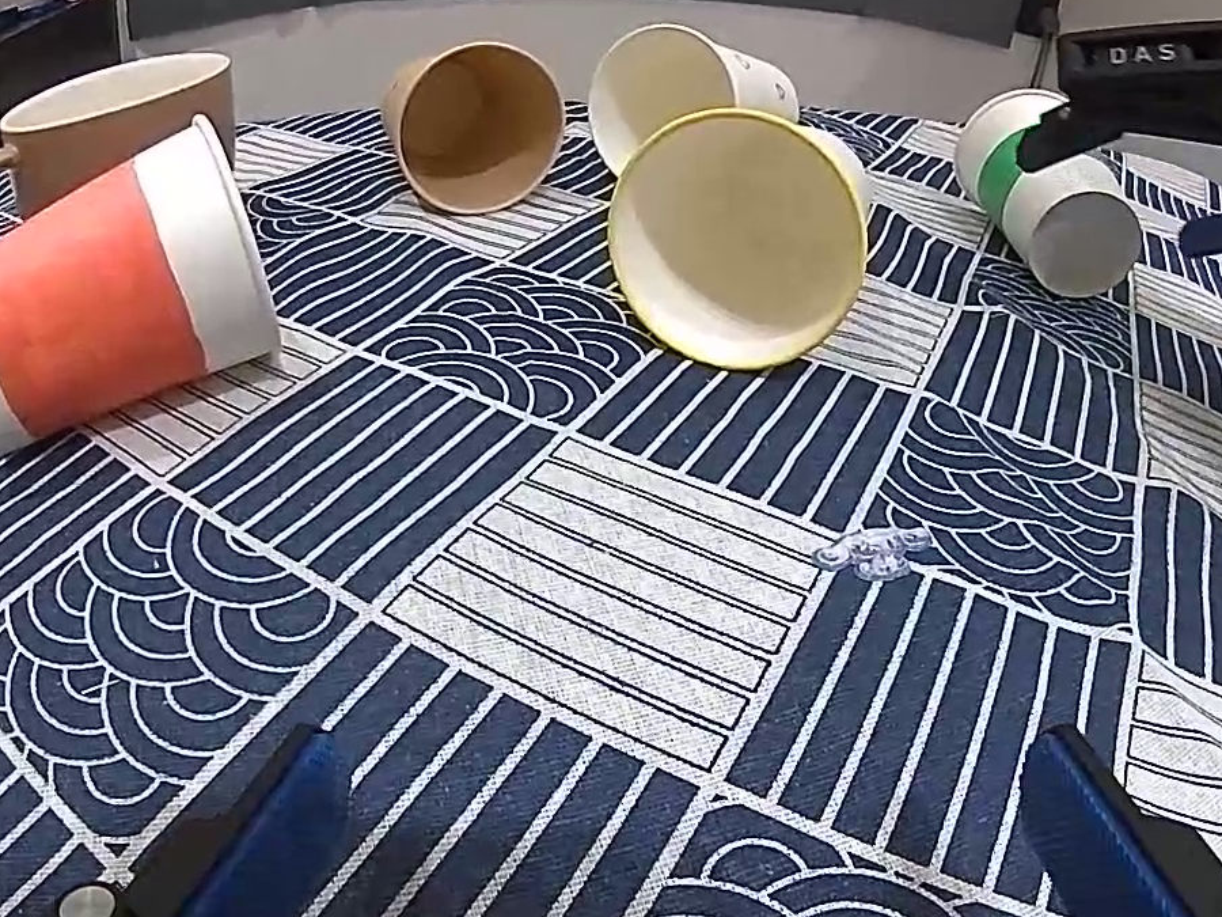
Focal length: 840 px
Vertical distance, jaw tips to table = 1.8 centimeters
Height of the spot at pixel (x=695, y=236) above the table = 3.3 centimeters
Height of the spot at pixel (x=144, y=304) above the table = 3.9 centimeters
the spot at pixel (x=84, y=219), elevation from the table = 5.9 centimeters
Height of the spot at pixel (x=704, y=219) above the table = 3.8 centimeters
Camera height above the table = 12.9 centimeters
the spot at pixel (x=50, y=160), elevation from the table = 5.5 centimeters
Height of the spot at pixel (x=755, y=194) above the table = 5.0 centimeters
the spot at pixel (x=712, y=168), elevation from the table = 5.5 centimeters
